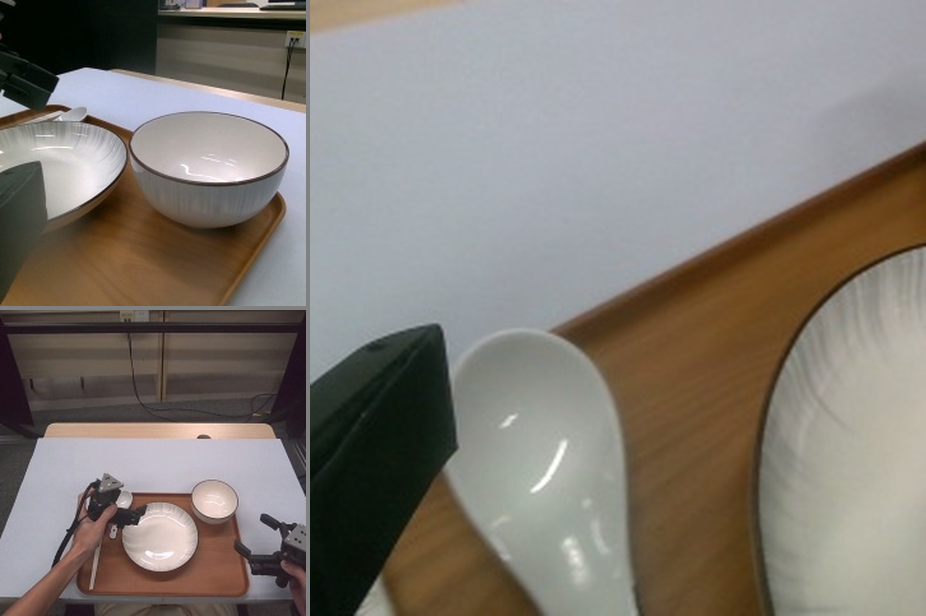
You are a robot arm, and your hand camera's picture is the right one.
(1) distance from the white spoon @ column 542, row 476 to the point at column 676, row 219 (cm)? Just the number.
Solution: 11.5
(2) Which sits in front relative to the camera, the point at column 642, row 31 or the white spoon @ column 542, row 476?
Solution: white spoon @ column 542, row 476
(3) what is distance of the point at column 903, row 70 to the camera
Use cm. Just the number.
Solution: 29.3
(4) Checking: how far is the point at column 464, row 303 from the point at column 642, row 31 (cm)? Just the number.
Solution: 19.7
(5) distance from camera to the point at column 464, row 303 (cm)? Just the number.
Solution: 18.3
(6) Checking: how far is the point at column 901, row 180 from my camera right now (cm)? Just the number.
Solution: 22.5
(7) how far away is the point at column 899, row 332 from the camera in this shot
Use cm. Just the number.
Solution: 15.9
